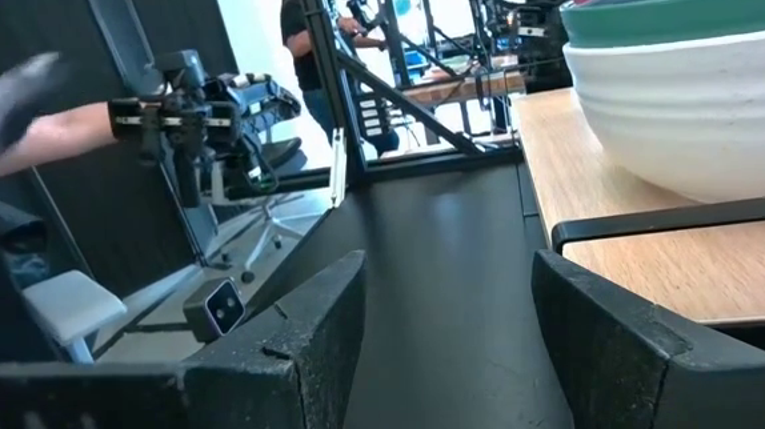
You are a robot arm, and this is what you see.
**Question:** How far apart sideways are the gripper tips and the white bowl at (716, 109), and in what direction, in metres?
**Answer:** About 0.097 metres to the right.

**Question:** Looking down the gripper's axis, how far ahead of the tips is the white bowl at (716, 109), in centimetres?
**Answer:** About 6.3 centimetres along the axis.

